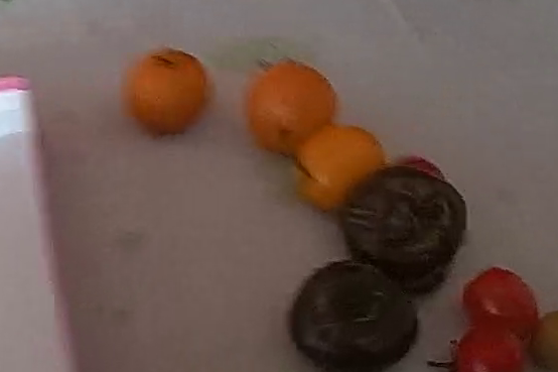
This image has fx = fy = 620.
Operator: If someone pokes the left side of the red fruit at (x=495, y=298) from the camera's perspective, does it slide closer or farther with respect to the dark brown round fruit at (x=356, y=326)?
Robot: farther
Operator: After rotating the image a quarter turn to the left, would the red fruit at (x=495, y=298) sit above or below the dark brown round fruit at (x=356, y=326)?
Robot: above
